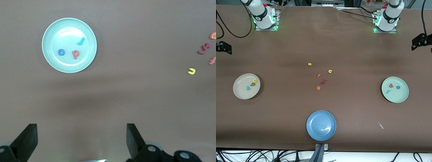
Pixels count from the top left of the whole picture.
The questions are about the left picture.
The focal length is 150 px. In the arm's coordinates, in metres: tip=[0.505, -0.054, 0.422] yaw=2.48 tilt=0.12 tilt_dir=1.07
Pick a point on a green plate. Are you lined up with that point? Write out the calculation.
Green plate: pixel (63, 33)
Where the gripper would land: (86, 63)
Gap right in the image ~ -0.082 m
Gap up in the image ~ 0.111 m
Image right, in the arm's axes = (cos(yaw), sin(yaw)) = (cos(2.48), sin(2.48)) = (-0.789, 0.614)
Image up, in the arm's axes = (-sin(yaw), cos(yaw)) = (-0.614, -0.789)
Move = gap right * image right + gap up * image up = -0.082 * (-0.789, 0.614) + 0.111 * (-0.614, -0.789) = (-0.003, -0.138) m
Target = tip + move = (0.505, -0.054) + (-0.003, -0.138) = (0.502, -0.192) m
Distance to move = sqrt((-0.003)**2 + (-0.138)**2) = 0.138 m
Lined up (within 0.02 m)? 0.138 >= 0.02, so no
